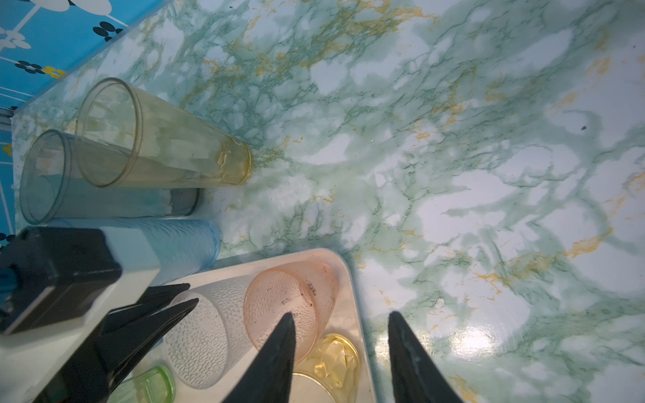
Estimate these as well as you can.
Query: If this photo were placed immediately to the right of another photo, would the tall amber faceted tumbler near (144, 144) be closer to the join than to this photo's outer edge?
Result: yes
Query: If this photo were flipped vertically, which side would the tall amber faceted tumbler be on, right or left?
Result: left
